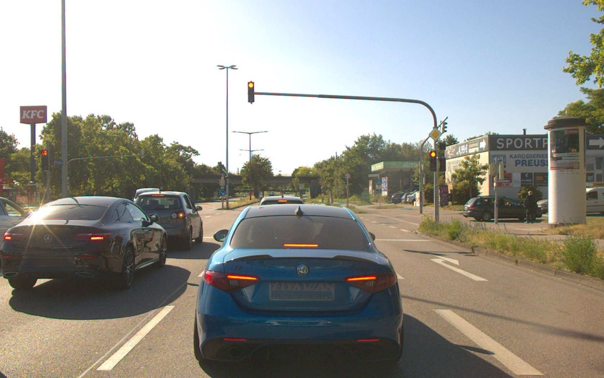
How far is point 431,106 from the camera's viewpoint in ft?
81.4

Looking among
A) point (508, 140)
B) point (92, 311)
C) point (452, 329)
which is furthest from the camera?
point (508, 140)

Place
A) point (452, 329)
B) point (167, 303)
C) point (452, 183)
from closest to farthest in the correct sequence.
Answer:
point (452, 329)
point (167, 303)
point (452, 183)

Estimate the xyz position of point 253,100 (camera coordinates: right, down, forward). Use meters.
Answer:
(-2.04, -3.51, 24.40)

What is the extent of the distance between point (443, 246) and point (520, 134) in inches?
1617

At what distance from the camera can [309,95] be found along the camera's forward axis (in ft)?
81.3

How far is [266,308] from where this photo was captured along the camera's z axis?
14.9ft

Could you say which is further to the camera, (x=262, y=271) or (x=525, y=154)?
(x=525, y=154)

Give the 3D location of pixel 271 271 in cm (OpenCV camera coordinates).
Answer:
(-24, 61, 452)

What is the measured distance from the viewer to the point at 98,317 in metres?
7.15

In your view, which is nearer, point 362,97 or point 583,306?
point 583,306

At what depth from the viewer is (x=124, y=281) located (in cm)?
927

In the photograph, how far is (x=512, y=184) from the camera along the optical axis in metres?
55.7

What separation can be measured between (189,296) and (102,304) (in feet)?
4.07

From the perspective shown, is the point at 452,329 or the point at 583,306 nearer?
the point at 452,329

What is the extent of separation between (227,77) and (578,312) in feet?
184

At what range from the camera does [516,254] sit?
14456 mm

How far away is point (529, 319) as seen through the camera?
7560 mm

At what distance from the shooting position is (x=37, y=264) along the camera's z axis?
8.44 metres

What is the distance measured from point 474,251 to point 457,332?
1064 centimetres

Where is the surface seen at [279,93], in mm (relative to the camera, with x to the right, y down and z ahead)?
(-953, -3859, 24746)

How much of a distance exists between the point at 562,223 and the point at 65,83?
2143cm

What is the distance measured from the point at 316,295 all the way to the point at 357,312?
35cm
